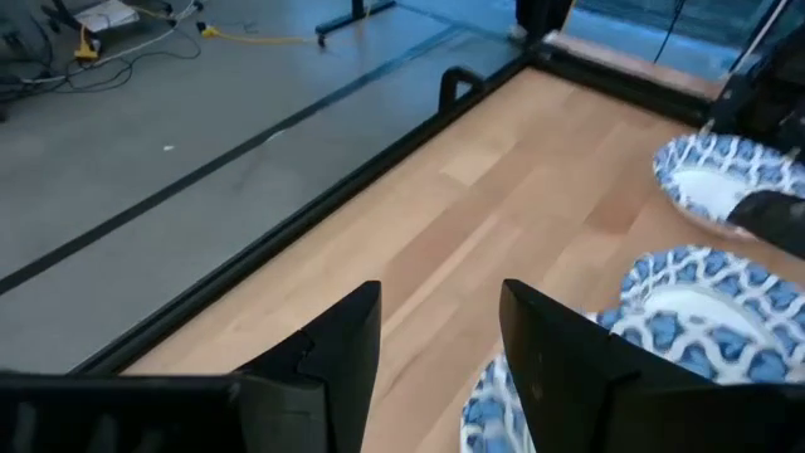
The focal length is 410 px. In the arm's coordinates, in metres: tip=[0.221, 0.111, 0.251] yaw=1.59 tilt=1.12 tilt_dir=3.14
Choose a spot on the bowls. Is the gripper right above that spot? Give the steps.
Bowls: at (705, 302)
Spot straight below the gripper: below the image
Gap right in the image ≈ 0.300 m
Gap up in the image ≈ 0.167 m
Image right, in the arm's axes = (cos(yaw), sin(yaw)) = (cos(1.59), sin(1.59)) = (-0.019, 1.000)
Image up, in the arm's axes = (-sin(yaw), cos(yaw)) = (-1.000, -0.019)
Move = gap right × image right + gap up × image up = 0.300 × (-0.019, 1.000) + 0.167 × (-1.000, -0.019) = (-0.173, 0.297) m
Target = tip + move = (0.221, 0.111) + (-0.173, 0.297) = (0.048, 0.408) m
Length of the move = √((-0.173)² + 0.297²) = 0.344 m
Lined up (within 0.02 m)? 0.344 ≥ 0.02, so no
